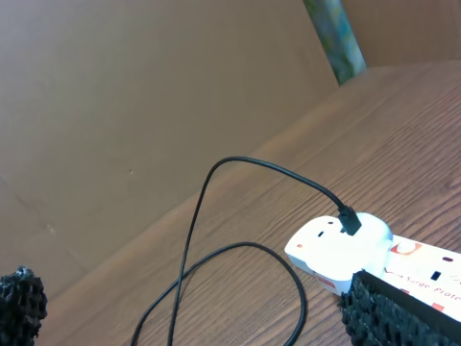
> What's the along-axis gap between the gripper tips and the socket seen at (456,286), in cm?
9.0
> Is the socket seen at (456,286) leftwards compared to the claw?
nope
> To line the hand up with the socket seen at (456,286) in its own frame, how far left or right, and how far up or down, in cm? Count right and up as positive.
17.7, -9.0
